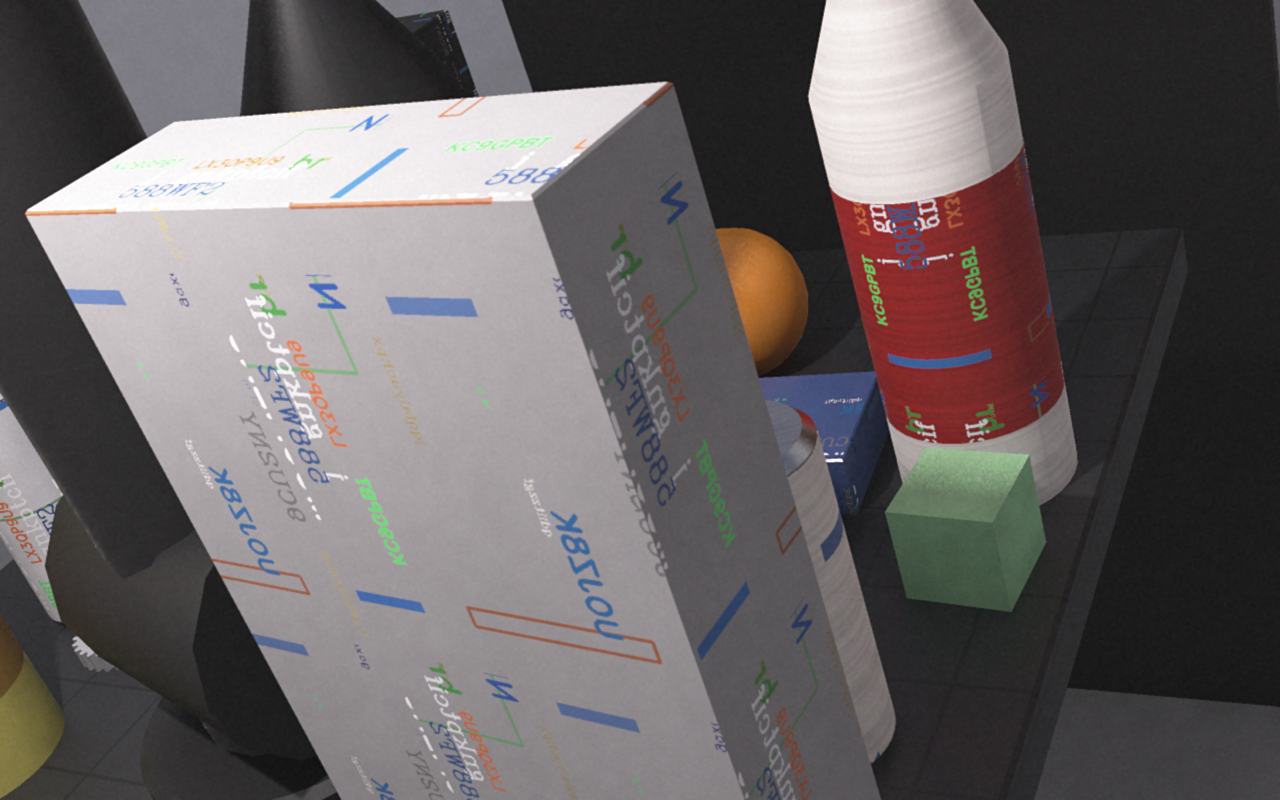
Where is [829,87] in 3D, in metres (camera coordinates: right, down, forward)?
(0.070, -0.116, 0.547)

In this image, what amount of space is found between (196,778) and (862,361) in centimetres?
38.2

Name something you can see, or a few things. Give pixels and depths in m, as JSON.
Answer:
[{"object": "cube", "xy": [967, 528], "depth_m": 0.555}]

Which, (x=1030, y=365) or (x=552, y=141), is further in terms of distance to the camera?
(x=1030, y=365)

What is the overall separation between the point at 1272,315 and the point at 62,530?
0.937 metres

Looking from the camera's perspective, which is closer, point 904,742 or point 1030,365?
point 904,742

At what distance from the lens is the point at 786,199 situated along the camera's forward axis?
1.286m

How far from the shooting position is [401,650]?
0.424 m

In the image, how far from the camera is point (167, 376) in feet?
1.331

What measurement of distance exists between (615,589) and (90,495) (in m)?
0.244

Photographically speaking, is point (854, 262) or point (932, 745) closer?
point (932, 745)

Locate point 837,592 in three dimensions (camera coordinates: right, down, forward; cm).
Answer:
(6.5, 6.3, 48.3)

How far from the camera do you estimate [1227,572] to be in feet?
4.307

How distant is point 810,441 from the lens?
18.32 inches

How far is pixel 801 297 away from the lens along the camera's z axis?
2.468 ft

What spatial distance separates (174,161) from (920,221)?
10.97 inches

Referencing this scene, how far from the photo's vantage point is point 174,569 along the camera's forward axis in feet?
1.678

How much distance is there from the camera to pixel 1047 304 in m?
0.593
